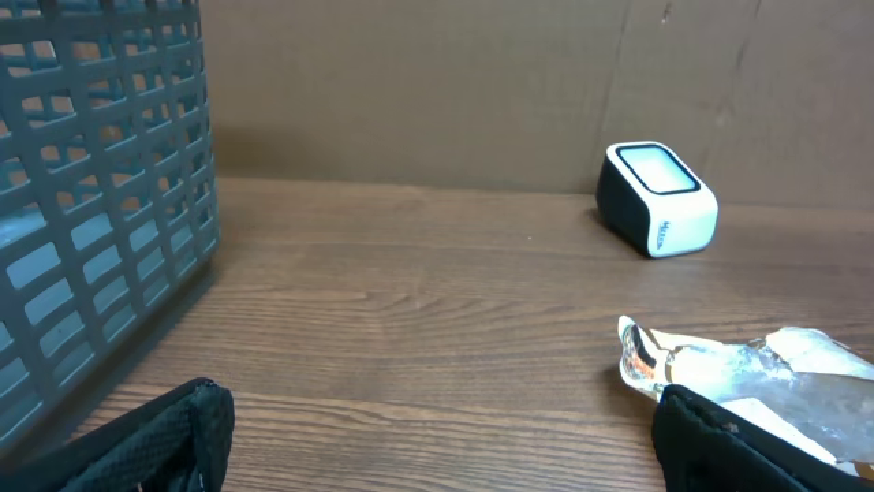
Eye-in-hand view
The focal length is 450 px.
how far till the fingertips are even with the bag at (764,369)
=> 0.163m
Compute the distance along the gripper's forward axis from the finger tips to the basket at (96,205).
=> 0.162m
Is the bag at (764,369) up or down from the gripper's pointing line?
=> down
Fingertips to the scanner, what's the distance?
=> 0.438m
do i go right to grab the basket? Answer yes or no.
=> no
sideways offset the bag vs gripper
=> right by 0.223m
